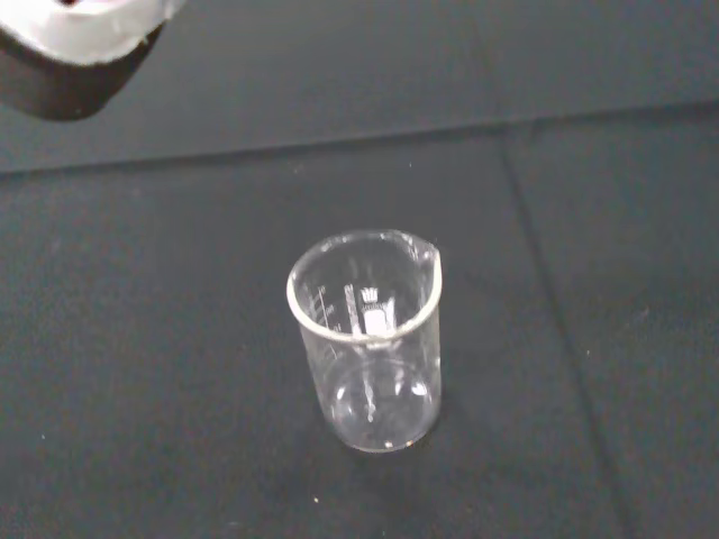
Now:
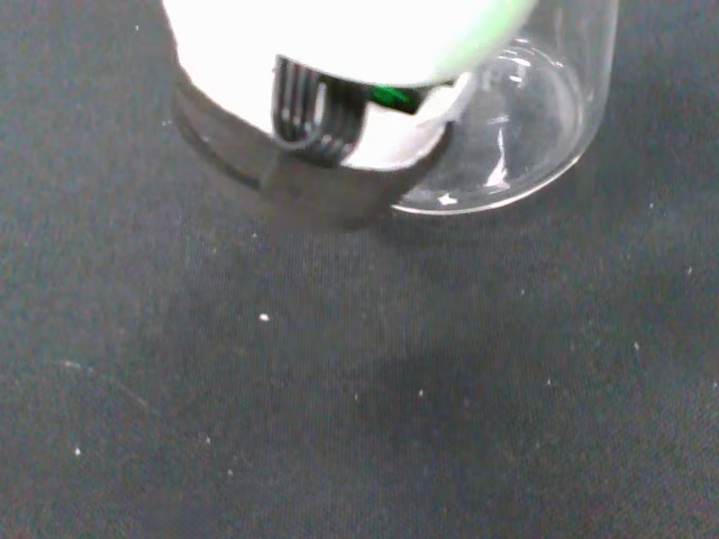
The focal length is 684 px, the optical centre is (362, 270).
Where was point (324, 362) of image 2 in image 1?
[344, 522]
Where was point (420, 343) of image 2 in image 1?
[384, 513]
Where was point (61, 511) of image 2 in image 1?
out of view
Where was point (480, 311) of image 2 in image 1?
[408, 498]
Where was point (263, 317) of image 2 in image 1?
[316, 502]
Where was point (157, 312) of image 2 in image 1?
[270, 500]
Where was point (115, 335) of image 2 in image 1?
[252, 511]
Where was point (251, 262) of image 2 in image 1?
[309, 475]
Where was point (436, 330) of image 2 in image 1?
[390, 507]
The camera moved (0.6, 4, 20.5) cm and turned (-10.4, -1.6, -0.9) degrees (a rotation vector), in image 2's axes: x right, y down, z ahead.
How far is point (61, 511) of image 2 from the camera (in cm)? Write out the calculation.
Match in image 1: out of view, so can't triangulate
Depth by eye: about 12.5 cm
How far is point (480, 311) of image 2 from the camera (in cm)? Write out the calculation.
Match in image 1: (408, 498)
Lens distortion: small
Corrected for the turn = (408, 498) rotated by (10.4, 1.6, 0.9) degrees = (422, 368)
Disparity in x = 422 - 480 = -58 px
Pixels from centre = 422 - 362 = 60 px
Depth = (focal length * move right - pixels from centre * move ahead) / disparity = (684 * 0.6 - 60 * 20.5) / (-58) = (410.4 - 1230) / (-58) = -819.6 / (-58) = 14.1 cm
